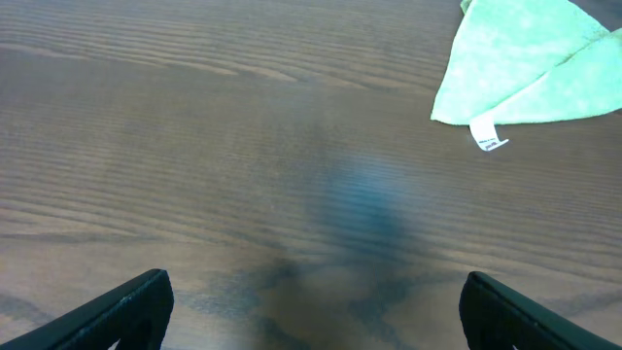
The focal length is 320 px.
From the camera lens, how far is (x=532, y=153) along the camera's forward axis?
29.4 cm

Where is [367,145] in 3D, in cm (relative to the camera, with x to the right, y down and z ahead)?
(4.9, -2.8, 28.8)

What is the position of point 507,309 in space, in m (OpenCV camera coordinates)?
(0.045, 0.031, 0.073)

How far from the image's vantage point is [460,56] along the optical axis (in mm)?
363

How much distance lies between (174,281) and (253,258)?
5.5 centimetres

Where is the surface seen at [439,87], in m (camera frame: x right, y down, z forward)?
(0.134, -0.094, 0.334)

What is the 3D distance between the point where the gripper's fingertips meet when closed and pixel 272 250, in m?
0.14

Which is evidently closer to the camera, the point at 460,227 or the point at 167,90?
the point at 460,227

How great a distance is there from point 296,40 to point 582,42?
352mm

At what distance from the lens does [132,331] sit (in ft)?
0.26

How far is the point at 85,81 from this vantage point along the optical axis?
310 millimetres

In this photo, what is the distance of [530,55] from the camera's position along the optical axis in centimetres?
36.8

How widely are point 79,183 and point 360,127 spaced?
243mm

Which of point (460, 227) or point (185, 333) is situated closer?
point (185, 333)

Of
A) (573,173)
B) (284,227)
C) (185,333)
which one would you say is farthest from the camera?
(573,173)

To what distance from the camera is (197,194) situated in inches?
9.92

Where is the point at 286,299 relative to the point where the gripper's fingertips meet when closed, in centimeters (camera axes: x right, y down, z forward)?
(-1.8, 5.1, 11.9)

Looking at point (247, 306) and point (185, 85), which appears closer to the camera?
point (247, 306)

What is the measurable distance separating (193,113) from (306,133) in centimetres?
10.8

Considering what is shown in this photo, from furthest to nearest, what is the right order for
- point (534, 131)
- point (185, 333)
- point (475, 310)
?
point (534, 131) → point (185, 333) → point (475, 310)

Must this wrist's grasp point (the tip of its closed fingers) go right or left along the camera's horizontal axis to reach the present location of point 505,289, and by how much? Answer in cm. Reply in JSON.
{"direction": "right", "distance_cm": 5.0}

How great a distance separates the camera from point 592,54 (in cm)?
37.2

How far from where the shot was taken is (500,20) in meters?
0.40

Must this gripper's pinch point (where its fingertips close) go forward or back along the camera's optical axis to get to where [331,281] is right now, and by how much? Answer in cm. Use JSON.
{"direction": "forward", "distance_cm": 12.8}

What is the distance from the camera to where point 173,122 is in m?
0.29

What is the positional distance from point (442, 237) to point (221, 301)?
17.0cm

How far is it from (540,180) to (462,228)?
0.317 ft
